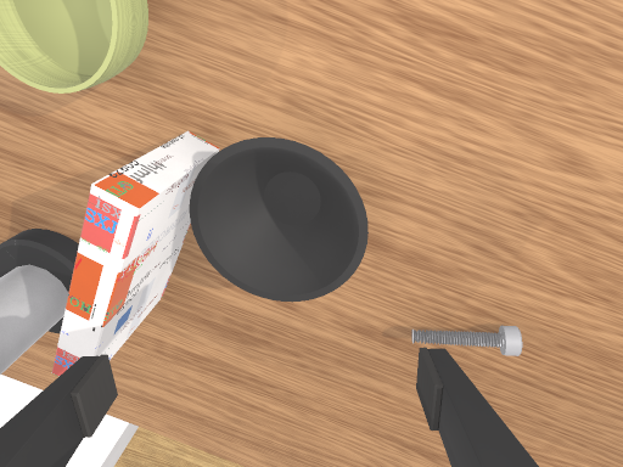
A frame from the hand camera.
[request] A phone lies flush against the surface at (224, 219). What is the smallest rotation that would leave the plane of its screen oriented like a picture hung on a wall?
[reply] 33°
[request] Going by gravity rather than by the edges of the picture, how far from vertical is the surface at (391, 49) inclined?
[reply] 90°
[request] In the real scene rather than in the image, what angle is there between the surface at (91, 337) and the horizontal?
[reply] 1°
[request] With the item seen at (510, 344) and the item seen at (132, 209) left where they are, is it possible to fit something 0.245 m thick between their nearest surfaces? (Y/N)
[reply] N
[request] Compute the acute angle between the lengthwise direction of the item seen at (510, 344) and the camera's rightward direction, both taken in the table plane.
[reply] 6°
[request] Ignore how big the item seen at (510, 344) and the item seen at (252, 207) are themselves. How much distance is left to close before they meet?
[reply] 0.080 m
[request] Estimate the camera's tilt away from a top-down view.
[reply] 30°
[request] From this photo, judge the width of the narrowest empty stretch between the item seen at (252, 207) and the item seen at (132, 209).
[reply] 0.004 m
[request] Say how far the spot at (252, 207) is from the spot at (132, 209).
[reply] 0.090 m
